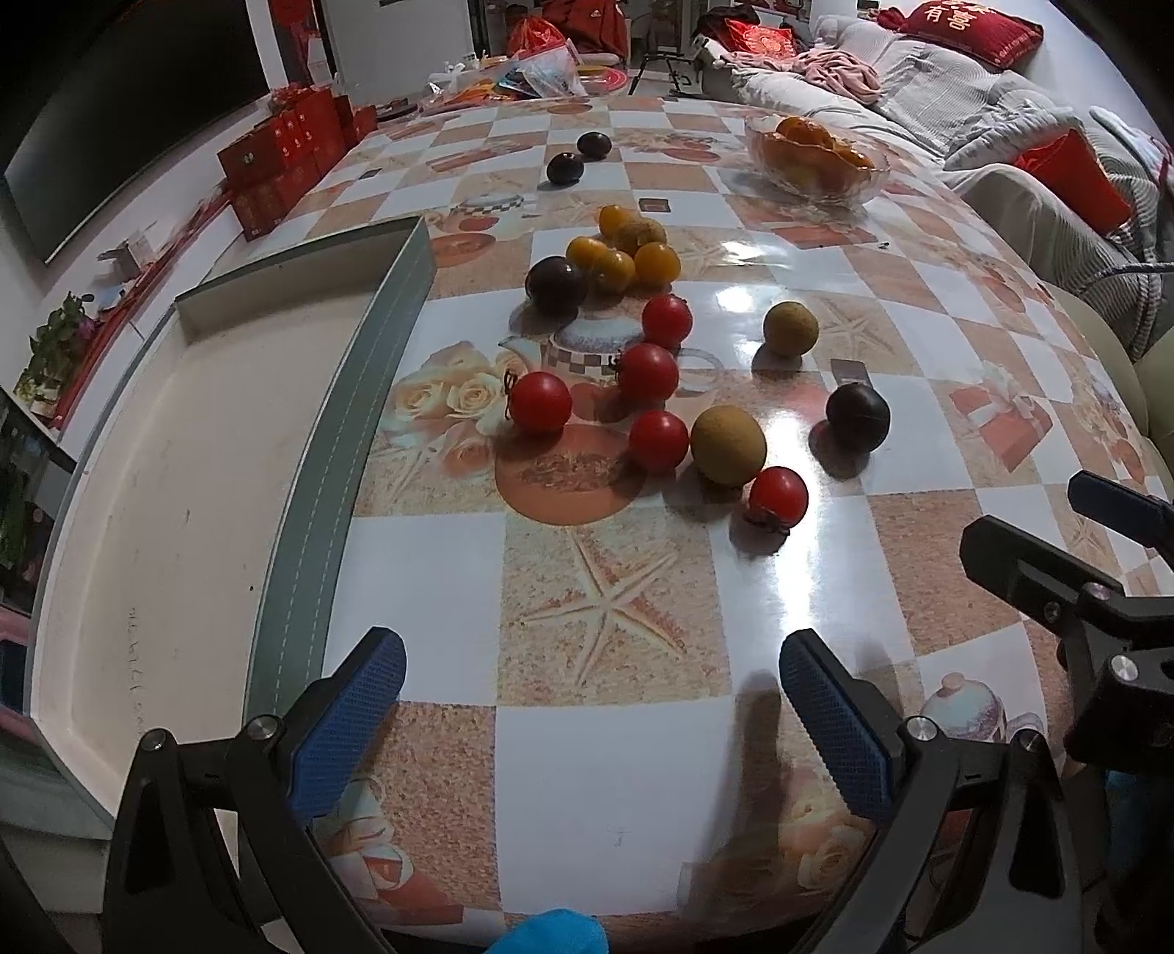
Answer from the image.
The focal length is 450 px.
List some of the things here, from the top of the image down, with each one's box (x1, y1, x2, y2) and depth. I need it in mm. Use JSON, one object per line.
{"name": "clear glass bowl", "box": [746, 115, 890, 205], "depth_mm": 236}
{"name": "black round fruit", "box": [577, 131, 613, 161], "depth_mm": 289}
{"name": "black round fruit", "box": [547, 152, 584, 186], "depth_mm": 260}
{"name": "red gift box", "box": [230, 156, 321, 241], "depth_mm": 1378}
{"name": "black round fruit", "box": [525, 256, 588, 316], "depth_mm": 178}
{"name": "red cherry tomato", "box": [642, 294, 693, 350], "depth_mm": 170}
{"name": "brown round fruit", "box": [763, 301, 820, 358], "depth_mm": 165}
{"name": "red cherry tomato", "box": [618, 343, 679, 403], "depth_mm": 155}
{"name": "red cherry tomato", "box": [508, 371, 572, 434], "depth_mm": 150}
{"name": "black round fruit", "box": [826, 382, 891, 453], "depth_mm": 144}
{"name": "brown round fruit", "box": [690, 405, 767, 488], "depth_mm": 136}
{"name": "red cherry tomato", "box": [628, 409, 690, 474], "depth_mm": 143}
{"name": "red cherry tomato", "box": [746, 467, 809, 531], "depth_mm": 132}

